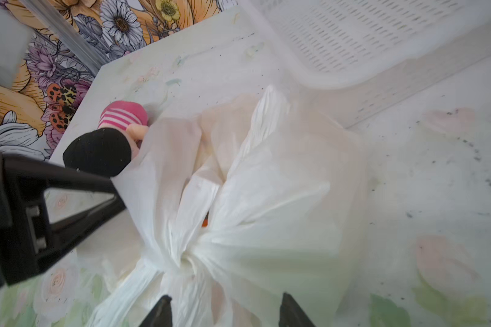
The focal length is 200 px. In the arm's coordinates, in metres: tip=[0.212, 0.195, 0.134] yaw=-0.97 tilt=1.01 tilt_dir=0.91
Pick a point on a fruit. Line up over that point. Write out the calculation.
Fruit: pixel (205, 221)
Where the gripper would land: (280, 303)
Error right in the image ~ -0.016 m
Error up in the image ~ 0.044 m
Image right, in the arm's axes = (cos(yaw), sin(yaw)) = (cos(-0.97), sin(-0.97)) = (0.565, -0.825)
Image up, in the arm's axes = (-sin(yaw), cos(yaw)) = (0.825, 0.565)
Move = error right * image right + error up * image up = -0.016 * (0.565, -0.825) + 0.044 * (0.825, 0.565) = (0.027, 0.038) m
Goal = tip + move = (0.212, 0.195) + (0.027, 0.038) = (0.239, 0.233) m
Distance to move = sqrt(0.027**2 + 0.038**2) = 0.047 m
Lined up to begin with (within 0.02 m)? 0.047 >= 0.02, so no
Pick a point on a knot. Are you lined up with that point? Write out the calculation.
Knot: pixel (189, 261)
Where the gripper would land: (280, 303)
Error right in the image ~ -0.029 m
Error up in the image ~ 0.023 m
Image right, in the arm's axes = (cos(yaw), sin(yaw)) = (cos(-0.97), sin(-0.97)) = (0.565, -0.825)
Image up, in the arm's axes = (-sin(yaw), cos(yaw)) = (0.825, 0.565)
Move = error right * image right + error up * image up = -0.029 * (0.565, -0.825) + 0.023 * (0.825, 0.565) = (0.003, 0.037) m
Goal = tip + move = (0.212, 0.195) + (0.003, 0.037) = (0.215, 0.232) m
Distance to move = sqrt(0.003**2 + 0.037**2) = 0.037 m
Lined up (within 0.02 m)? 0.037 >= 0.02, so no
